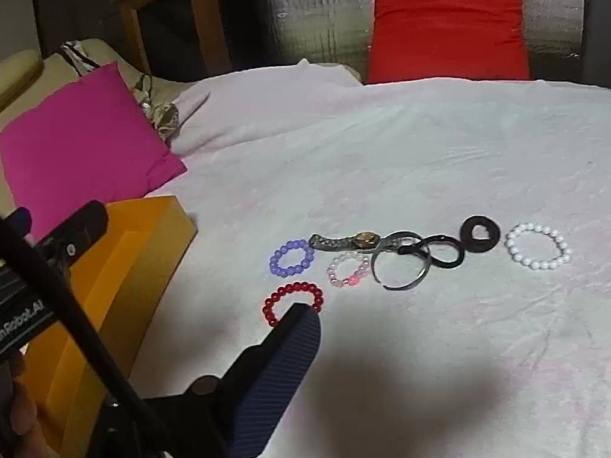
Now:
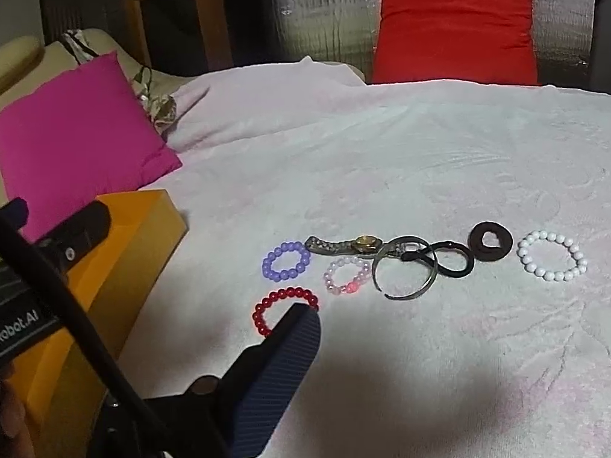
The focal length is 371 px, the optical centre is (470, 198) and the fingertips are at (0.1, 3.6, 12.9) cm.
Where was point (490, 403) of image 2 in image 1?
[479, 382]
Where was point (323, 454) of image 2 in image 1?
[331, 439]
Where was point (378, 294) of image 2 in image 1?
[377, 286]
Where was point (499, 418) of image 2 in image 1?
[487, 396]
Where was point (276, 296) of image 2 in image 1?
[284, 291]
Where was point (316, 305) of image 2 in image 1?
[320, 299]
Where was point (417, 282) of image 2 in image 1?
[413, 274]
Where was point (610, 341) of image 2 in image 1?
[591, 325]
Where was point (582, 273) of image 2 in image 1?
[566, 262]
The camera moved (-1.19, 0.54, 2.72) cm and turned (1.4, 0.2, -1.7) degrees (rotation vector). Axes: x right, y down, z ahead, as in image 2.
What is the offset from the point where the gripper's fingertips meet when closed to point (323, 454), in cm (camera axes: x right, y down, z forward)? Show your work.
Match in image 1: (331, 439)
Lens distortion: too large to triangulate
Estimated depth ≈ 19.6 cm
Right of the camera ≈ -10.2 cm
Down from the camera ≈ 17.7 cm
From the fingertips = (right, down, depth) − fingertips = (-10.2, 17.7, 19.6) − (0.1, 3.6, 12.9) = (-10.3, 14.1, 6.7) cm
Between the fingers? no
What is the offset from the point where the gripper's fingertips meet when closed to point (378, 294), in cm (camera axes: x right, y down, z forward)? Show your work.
Match in image 1: (377, 286)
Lens distortion: small
Without the rotation = (377, 286) rotated by (-1.4, -0.2, 1.7) degrees = (372, 293)
Parallax in x = 372 − 378 = -6 px, too small to triangulate
Estimated depth ≈ 31.5 cm
Right of the camera ≈ -8.3 cm
Down from the camera ≈ 8.6 cm
From the fingertips = (right, down, depth) − fingertips = (-8.3, 8.6, 31.5) − (0.1, 3.6, 12.9) = (-8.4, 5.0, 18.6) cm
Between the fingers? no
